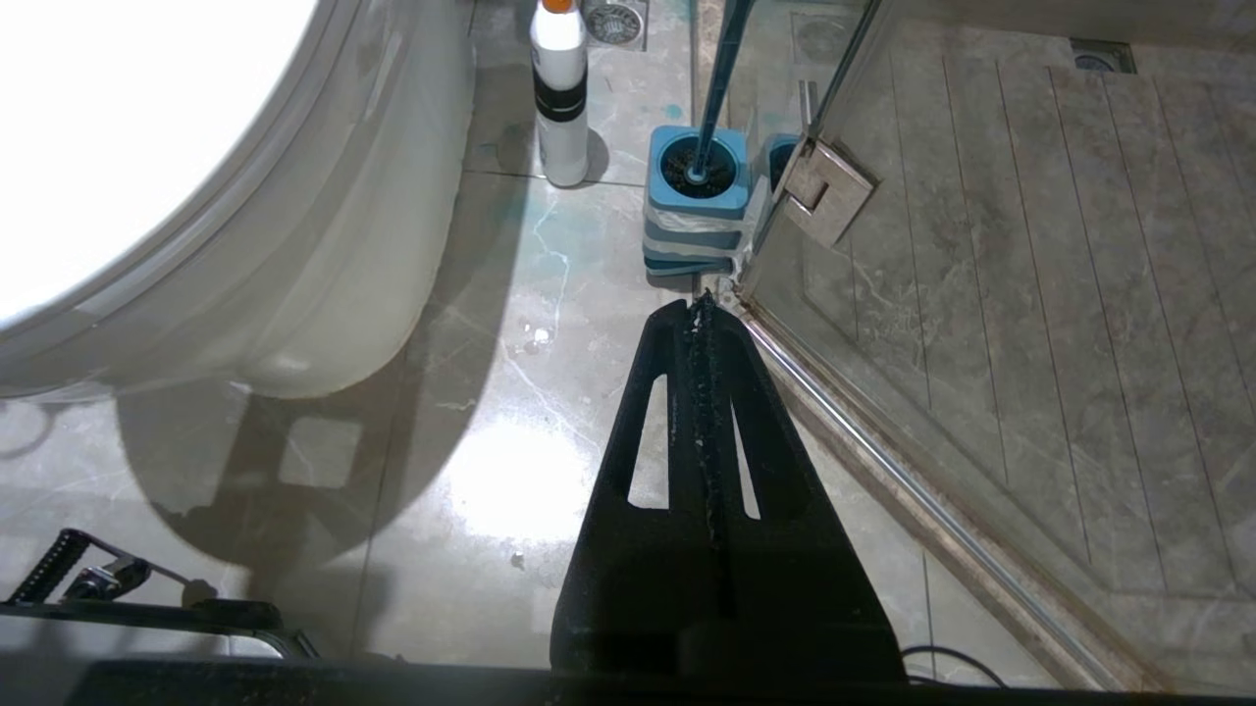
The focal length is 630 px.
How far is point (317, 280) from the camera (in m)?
0.508
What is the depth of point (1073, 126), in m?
0.343
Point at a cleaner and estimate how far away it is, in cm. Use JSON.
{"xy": [560, 37], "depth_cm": 61.2}
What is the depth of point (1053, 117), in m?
0.348
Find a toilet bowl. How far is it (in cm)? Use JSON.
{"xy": [233, 133], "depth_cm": 31.8}
